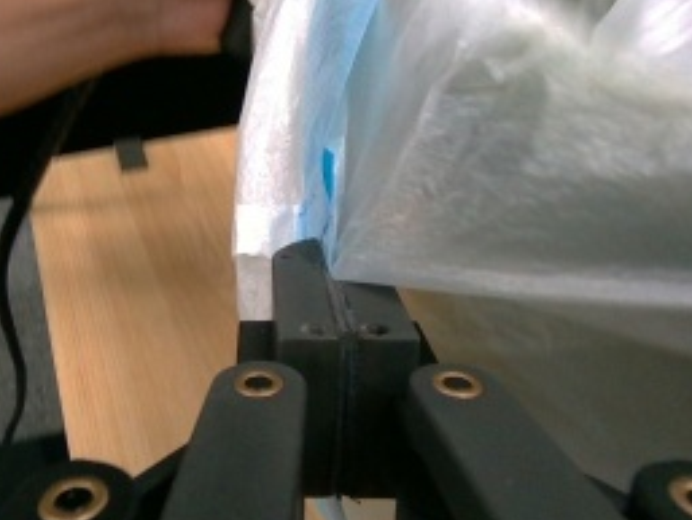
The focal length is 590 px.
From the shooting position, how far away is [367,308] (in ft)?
0.30

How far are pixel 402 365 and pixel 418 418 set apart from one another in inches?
0.46

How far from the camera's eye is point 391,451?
0.08 meters

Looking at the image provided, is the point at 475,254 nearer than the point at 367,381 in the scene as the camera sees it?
No

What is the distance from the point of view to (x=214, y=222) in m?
0.37

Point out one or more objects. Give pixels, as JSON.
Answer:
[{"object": "bag", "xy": [574, 136]}]

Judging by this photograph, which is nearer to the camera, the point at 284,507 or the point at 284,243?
the point at 284,507

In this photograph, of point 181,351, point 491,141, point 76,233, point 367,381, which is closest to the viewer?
point 367,381

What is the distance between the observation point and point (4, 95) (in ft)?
0.78

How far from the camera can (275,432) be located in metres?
0.06

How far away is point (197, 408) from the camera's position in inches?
10.26

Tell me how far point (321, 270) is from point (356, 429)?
3.5cm

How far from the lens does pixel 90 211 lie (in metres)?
0.37

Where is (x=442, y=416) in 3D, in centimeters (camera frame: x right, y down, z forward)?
(1.1, 1.8, 6.9)

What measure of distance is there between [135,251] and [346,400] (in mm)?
291

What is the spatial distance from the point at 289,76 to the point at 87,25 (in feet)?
0.49

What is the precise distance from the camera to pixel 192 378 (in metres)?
0.27

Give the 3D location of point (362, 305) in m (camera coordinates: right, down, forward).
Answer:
(0.002, 0.007, 0.092)
